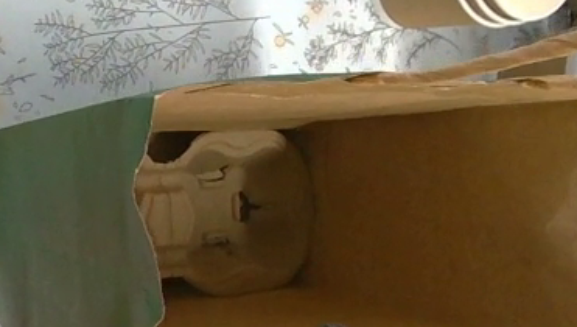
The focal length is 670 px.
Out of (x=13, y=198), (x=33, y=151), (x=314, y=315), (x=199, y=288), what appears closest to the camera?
(x=33, y=151)

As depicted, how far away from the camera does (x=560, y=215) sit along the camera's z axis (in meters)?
0.302

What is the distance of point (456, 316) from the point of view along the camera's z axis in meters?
0.339

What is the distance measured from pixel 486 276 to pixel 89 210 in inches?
8.08

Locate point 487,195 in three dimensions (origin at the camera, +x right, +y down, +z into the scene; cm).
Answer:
(9.0, 1.6, 33.0)

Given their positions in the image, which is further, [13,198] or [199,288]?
[199,288]

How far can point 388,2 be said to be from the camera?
1.757ft

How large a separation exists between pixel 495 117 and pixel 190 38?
0.219 meters

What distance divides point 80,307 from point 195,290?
0.713 feet

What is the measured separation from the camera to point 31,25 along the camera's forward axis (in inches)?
15.69

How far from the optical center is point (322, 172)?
0.444 meters

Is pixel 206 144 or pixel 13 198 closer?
pixel 13 198

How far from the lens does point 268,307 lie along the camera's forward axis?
1.276 ft

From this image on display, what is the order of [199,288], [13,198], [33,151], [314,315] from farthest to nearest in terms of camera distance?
[199,288], [314,315], [13,198], [33,151]

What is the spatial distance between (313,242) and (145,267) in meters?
0.301

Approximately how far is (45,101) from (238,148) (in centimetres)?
12.6

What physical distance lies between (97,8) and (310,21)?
0.165 metres

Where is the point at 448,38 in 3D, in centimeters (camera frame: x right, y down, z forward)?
(12.7, -10.1, 59.6)

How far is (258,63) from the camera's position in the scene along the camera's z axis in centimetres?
49.2

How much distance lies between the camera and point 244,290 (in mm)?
428

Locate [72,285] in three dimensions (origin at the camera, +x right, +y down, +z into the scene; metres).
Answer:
(-0.072, 0.040, 0.211)

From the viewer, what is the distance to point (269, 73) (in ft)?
1.633

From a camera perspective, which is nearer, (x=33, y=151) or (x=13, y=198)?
(x=33, y=151)
